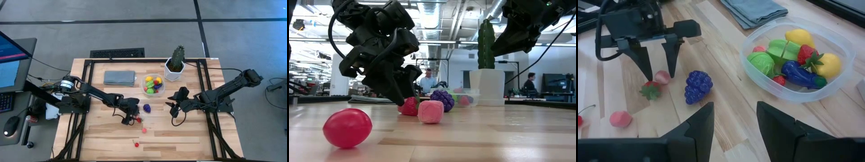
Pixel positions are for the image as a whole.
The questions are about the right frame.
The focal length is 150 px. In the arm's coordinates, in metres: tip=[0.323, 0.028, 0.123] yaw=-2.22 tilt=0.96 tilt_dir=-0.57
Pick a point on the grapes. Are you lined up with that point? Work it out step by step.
Grapes: at (698, 86)
Where the gripper would land, going straight down: (739, 145)
Gap right in the picture ≈ -0.064 m
Gap up in the picture ≈ 0.089 m
Picture right, in the arm's axes = (cos(yaw), sin(yaw)) = (cos(-2.22), sin(-2.22)) = (-0.605, -0.797)
Picture up, in the arm's axes = (-sin(yaw), cos(yaw)) = (0.797, -0.605)
Move = gap right · picture right + gap up · picture up = -0.064 · (-0.605, -0.797) + 0.089 · (0.797, -0.605) = (0.110, -0.003) m
Target = tip + move = (0.323, 0.028) + (0.110, -0.003) = (0.433, 0.025) m
Distance to move = √(0.110² + (-0.003)²) = 0.110 m
Lined up (within 0.02 m)? 0.110 ≥ 0.02, so no
